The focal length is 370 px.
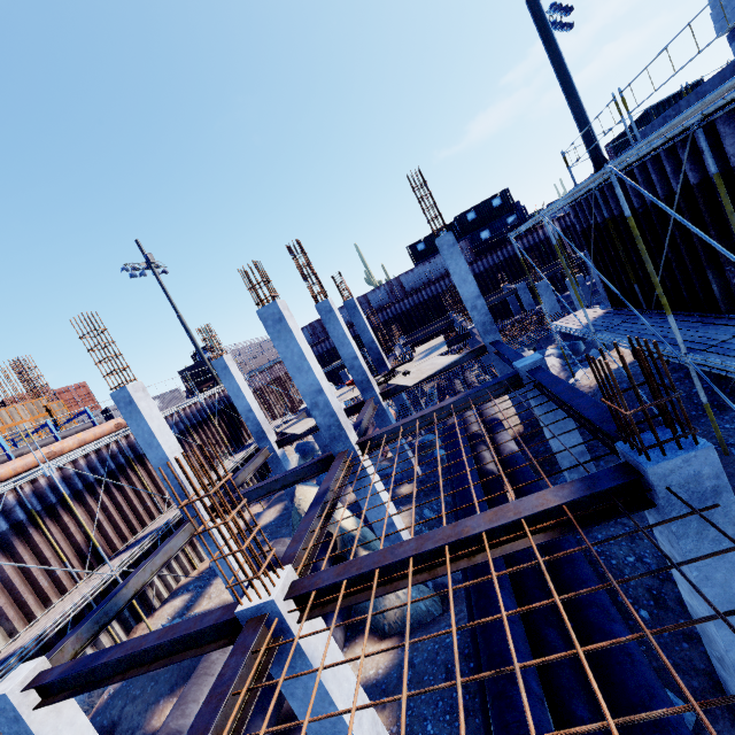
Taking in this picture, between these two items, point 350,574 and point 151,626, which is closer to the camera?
point 350,574

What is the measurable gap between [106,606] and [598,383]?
32.6ft

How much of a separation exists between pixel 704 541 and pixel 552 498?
1.38m

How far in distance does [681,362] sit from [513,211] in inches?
1446

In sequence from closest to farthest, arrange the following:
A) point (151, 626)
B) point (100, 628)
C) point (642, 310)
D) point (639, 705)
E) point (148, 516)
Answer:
1. point (639, 705)
2. point (100, 628)
3. point (642, 310)
4. point (151, 626)
5. point (148, 516)

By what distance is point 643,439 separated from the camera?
3.98 meters

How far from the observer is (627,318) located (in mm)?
10930

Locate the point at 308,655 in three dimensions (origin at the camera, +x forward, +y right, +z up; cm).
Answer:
(465, -75, -364)

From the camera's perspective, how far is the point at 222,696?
3654mm

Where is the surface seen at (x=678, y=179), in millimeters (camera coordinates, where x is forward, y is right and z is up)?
(7645, 6462, 3906)

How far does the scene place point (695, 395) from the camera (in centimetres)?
940

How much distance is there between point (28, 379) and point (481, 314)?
21.8m

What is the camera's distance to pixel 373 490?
376 inches

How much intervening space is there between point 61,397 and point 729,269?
113 ft

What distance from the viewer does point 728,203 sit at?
660 cm

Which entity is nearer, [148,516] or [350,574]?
[350,574]

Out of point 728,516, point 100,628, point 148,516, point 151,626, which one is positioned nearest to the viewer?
point 728,516

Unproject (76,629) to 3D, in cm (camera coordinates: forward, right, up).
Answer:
(698, -553, -498)

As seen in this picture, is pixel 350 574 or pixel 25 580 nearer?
pixel 350 574

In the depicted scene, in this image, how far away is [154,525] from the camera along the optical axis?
14.9 meters

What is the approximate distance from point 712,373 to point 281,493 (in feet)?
60.9

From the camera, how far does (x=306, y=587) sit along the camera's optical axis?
15.4ft

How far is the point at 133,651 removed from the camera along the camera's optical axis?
5.25 meters
